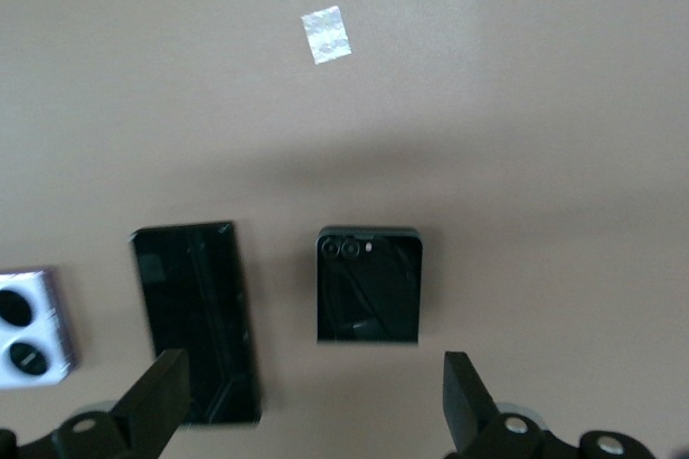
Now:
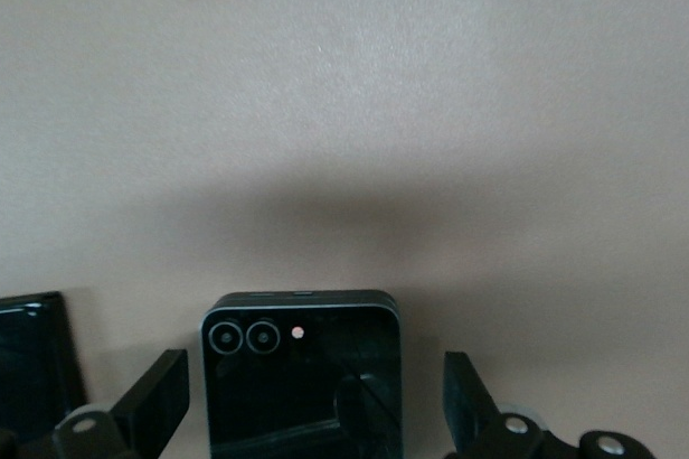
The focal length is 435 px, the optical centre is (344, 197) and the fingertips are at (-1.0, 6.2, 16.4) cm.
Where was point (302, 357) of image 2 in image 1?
[371, 259]
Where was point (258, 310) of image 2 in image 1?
[347, 234]
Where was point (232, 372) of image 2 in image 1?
[333, 268]
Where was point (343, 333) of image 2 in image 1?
[393, 247]
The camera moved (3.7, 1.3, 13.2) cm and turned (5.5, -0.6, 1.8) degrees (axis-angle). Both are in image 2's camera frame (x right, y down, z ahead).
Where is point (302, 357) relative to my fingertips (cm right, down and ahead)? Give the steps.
Same point in image 1: (371, 259)
Lens distortion: small
Corrected for the turn = (371, 259) rotated by (-5.5, 0.6, -1.8) degrees = (379, 301)
Disparity in x = 379 - 302 = 77 px
Pixels from centre = 379 - 344 = 35 px
Depth = (focal length * move right - pixels from centre * move ahead) / disparity = (435 * 3.7 - 35 * 13.2) / 77 = (1609.5 - 462) / 77 = 1147.5 / 77 = 14.9 cm
Right of the camera = (x - centre x) * depth / focal length = (302 - 344) * 14.9 / 435 = -1.4 cm
Down from the camera = (y - centre y) * depth / focal length = (357 - 197) * 14.9 / 435 = 5.5 cm
From the fingertips = (right, down, depth) - fingertips = (-1.4, 5.5, 14.9) - (-1.0, 6.2, 16.4) = (-0.4, -0.7, -1.5) cm
Between the fingers? yes
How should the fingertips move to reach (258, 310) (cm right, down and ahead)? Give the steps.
Same point in image 1: (347, 234)
Lens distortion: small
Corrected for the turn = (347, 234) rotated by (-5.5, 0.6, -1.8) degrees = (353, 276)
Disparity in x = 353 - 258 = 95 px
Pixels from centre = 353 - 344 = 9 px
Depth = (focal length * move right - pixels from centre * move ahead) / disparity = (435 * 3.7 - 9 * 13.2) / 95 = (1609.5 - 118.8) / 95 = 1490.7 / 95 = 15.7 cm
Right of the camera = (x - centre x) * depth / focal length = (258 - 344) * 15.7 / 435 = -3.1 cm
Down from the camera = (y - centre y) * depth / focal length = (310 - 197) * 15.7 / 435 = 4.1 cm
From the fingertips = (right, down, depth) - fingertips = (-3.1, 4.1, 15.7) - (-1.0, 6.2, 16.4) = (-2.1, -2.1, -0.7) cm
Between the fingers? no
